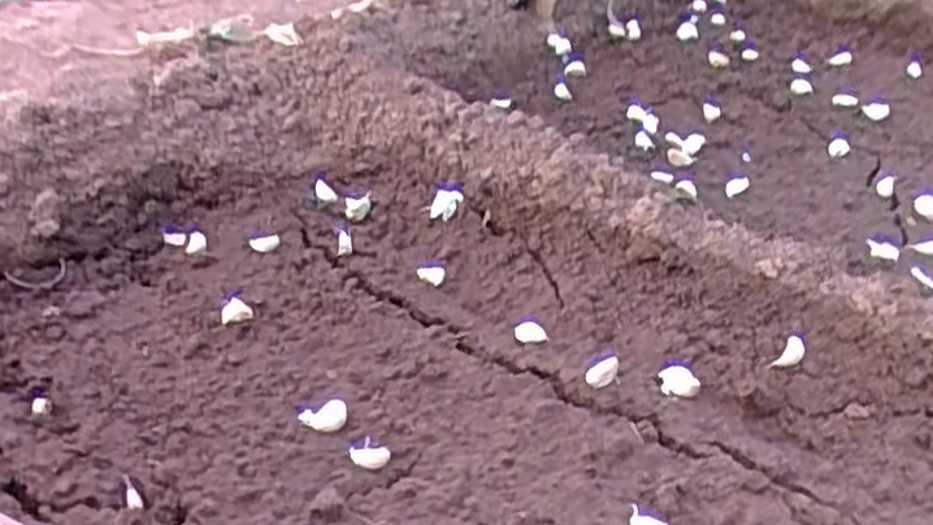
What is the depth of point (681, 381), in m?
0.810
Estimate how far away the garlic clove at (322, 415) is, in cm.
77.6
